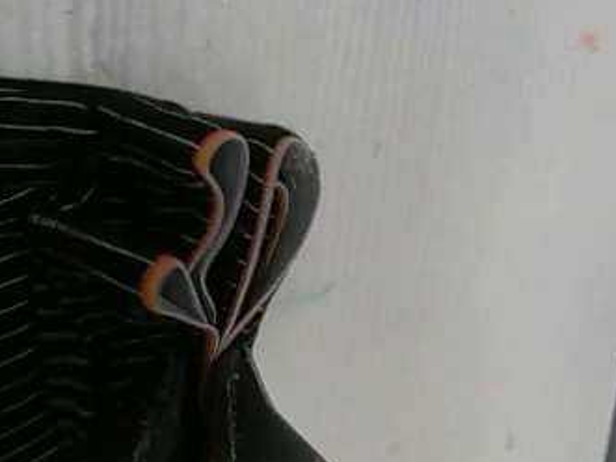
1. Would you say point (548, 371) or point (82, 280) is farther from the camera?
Point (548, 371) sits farther back.
2. camera to point (311, 269) distance pls
Report lengths in millimetres.
Its depth is about 190 mm.
3. please estimate depth for point (53, 341)
Report lengths in millimetres.
145 mm from the camera.
4. From where this photo was taken, how far away is point (58, 149)? Report lengths in millimetres.
140 mm or so.
5. What's the range from the camera to point (196, 349)? Report lengths in millimetres.
Depth: 134 mm.
6. Can you estimate how far point (196, 349) is from point (311, 269)? Report lengths in millimetres.
Looks like 61 mm.
7. What's the camera's distance to point (406, 323)? Report lengths in millimetres.
Point (406, 323) sits about 213 mm away.
8. How far are point (53, 341) and point (406, 323) from each other? Report lengths in millimetres.
Close to 106 mm.
